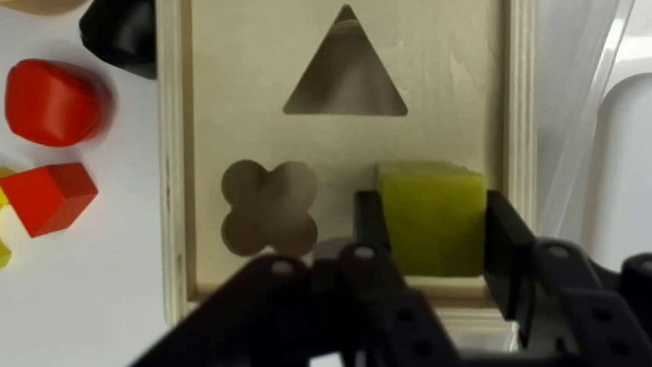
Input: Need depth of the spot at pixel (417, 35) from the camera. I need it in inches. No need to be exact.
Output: Somewhere near 8 in.
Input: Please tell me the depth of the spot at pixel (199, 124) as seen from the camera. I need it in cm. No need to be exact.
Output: Estimated at 22 cm.
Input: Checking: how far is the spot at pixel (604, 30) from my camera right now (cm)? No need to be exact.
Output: Maybe 33 cm.
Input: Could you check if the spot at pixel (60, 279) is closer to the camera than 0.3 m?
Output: No
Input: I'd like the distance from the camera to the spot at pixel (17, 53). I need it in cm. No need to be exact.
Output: That's 36 cm.
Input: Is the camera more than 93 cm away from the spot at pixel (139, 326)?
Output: No
